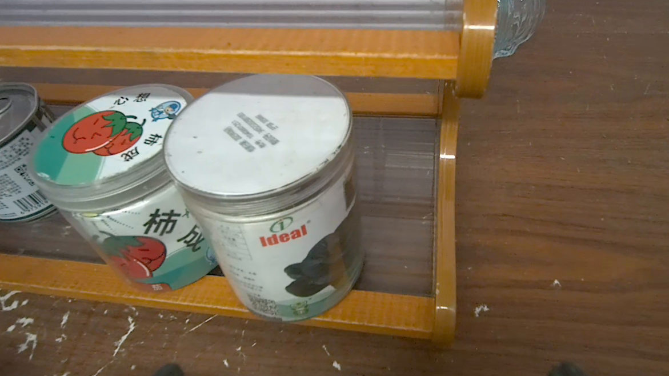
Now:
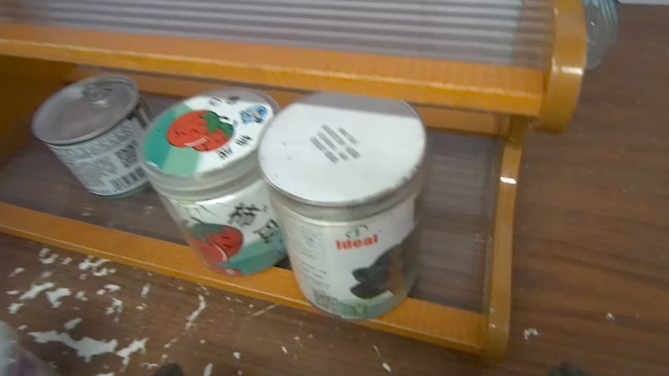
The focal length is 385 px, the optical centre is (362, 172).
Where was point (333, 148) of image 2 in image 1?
[249, 136]
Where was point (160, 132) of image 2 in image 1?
[55, 139]
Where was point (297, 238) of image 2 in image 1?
[219, 239]
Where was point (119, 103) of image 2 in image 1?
[17, 113]
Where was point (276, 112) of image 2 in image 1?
[188, 105]
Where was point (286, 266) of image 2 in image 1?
[219, 273]
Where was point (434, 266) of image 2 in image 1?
[380, 254]
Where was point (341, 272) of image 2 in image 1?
[272, 271]
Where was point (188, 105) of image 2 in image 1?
[91, 107]
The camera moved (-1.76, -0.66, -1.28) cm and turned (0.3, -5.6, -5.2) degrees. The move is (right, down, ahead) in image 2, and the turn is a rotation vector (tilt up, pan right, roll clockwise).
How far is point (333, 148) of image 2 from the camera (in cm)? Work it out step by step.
In image 1: (249, 136)
Lens distortion: small
Without the rotation = (249, 136) rotated by (-0.3, 5.6, 5.2) degrees = (292, 131)
Parallax in x = 292 - 333 = -41 px
Pixels from centre = 292 - 362 = -70 px
Depth = (focal length · move right - pixels from centre · move ahead) / parallax = (385 · (-1.76) - (-70) · (-1.28)) / (-41) = (-677.6 - 89.6) / (-41) = -767.2 / (-41) = 18.7 cm
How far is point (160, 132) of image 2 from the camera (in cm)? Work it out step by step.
In image 1: (55, 139)
Lens distortion: small
Without the rotation = (55, 139) rotated by (-0.3, 5.6, 5.2) degrees = (116, 119)
Parallax in x = 116 - 160 = -44 px
Pixels from centre = 116 - 362 = -246 px
Depth = (focal length · move right - pixels from centre · move ahead) / parallax = (385 · (-1.76) - (-246) · (-1.28)) / (-44) = (-677.6 - 314.88) / (-44) = -992.48 / (-44) = 22.6 cm
